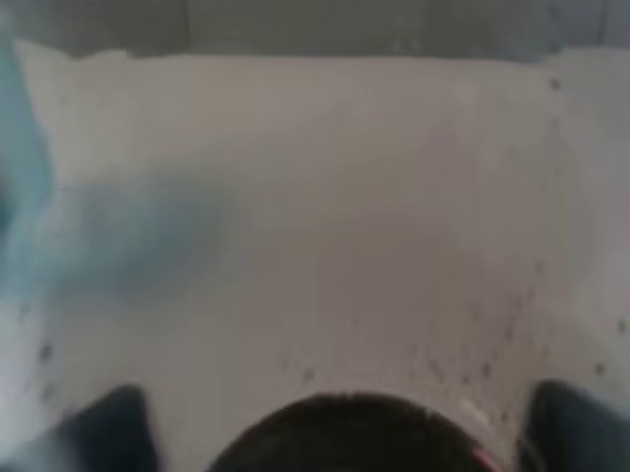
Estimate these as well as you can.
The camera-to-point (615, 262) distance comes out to 26.8 cm.
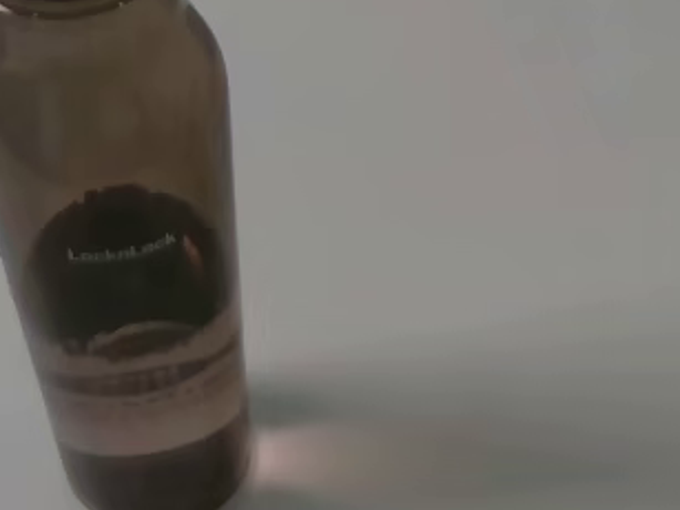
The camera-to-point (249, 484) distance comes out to 42.7 cm.
